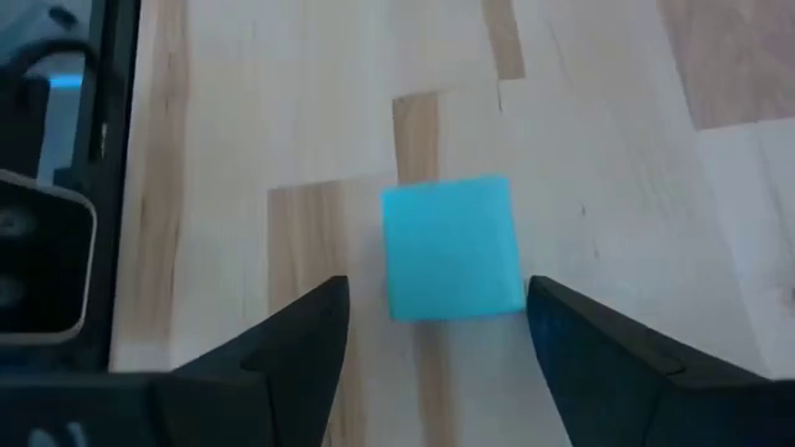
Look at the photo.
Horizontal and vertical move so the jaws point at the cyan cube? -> Right by 0.0 cm; up by 1.5 cm.
